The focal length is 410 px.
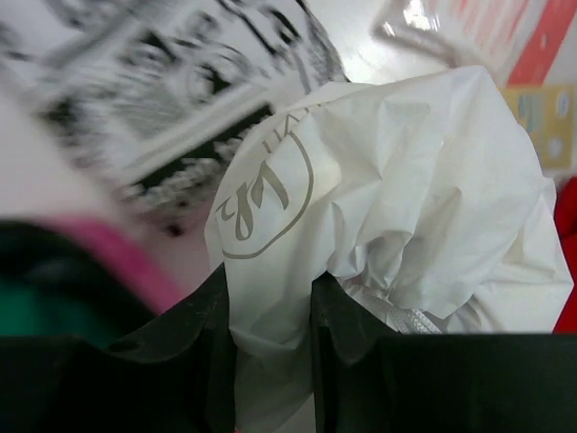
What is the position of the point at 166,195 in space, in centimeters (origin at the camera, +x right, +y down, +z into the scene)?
(-8.2, -1.4, 28.1)

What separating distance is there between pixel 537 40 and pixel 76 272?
38.4cm

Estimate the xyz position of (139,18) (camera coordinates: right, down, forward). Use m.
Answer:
(-0.099, -0.132, 0.275)

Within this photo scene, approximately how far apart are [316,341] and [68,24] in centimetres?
27.4

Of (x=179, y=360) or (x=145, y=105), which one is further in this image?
(x=145, y=105)

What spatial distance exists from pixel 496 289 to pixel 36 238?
21.0 cm

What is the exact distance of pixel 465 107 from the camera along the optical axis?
5.27 inches

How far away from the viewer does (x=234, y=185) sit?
0.419 ft

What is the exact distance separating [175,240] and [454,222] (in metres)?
0.244

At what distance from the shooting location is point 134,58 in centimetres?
27.9

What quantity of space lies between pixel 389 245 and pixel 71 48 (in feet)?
0.840

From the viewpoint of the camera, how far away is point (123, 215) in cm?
31.9

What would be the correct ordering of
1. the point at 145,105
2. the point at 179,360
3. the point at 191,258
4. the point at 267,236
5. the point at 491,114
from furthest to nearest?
1. the point at 191,258
2. the point at 145,105
3. the point at 491,114
4. the point at 267,236
5. the point at 179,360

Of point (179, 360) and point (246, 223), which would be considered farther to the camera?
point (246, 223)

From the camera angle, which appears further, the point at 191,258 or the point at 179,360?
the point at 191,258

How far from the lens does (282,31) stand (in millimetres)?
284

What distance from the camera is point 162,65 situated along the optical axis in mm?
282

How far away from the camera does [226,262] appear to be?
0.120m

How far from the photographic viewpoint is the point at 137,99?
282 millimetres

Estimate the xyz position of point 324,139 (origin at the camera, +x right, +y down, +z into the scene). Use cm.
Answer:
(1.1, -2.3, 12.2)

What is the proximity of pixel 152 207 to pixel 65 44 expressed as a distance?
0.390 ft

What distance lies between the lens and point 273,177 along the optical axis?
116mm

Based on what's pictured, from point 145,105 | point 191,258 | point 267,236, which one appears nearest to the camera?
point 267,236
